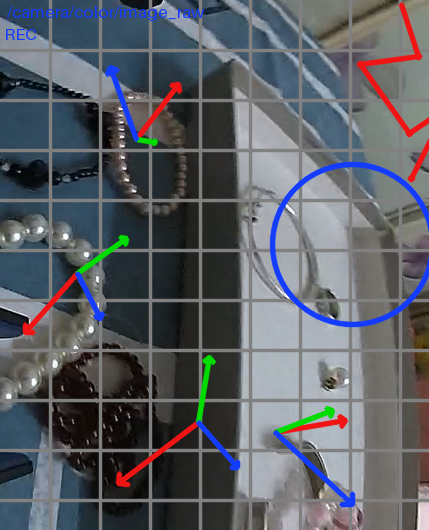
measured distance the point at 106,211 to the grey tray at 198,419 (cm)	8.7
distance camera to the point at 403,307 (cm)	33.4
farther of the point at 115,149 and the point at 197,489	point at 115,149
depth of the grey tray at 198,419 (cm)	15.2
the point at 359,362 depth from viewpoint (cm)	31.1
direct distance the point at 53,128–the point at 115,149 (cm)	2.7
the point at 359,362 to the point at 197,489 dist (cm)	20.4
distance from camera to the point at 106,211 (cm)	17.8
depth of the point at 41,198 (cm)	15.7
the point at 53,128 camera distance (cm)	17.4
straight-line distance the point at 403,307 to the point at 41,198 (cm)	27.7
